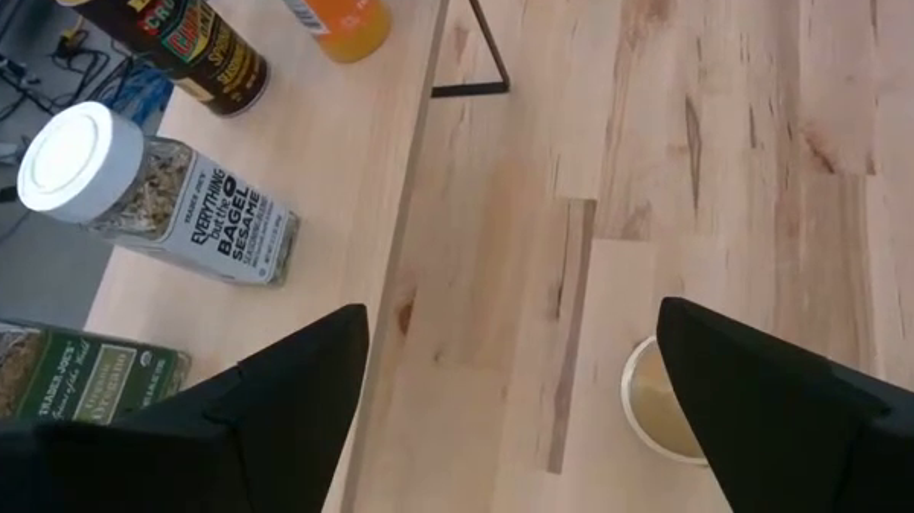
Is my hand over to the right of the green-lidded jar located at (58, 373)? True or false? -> True.
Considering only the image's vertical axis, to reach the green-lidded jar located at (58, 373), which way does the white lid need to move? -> down
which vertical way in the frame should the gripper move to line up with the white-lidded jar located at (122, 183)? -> up
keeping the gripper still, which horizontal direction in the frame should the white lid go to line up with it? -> right
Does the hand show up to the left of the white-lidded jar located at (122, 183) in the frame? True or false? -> False.
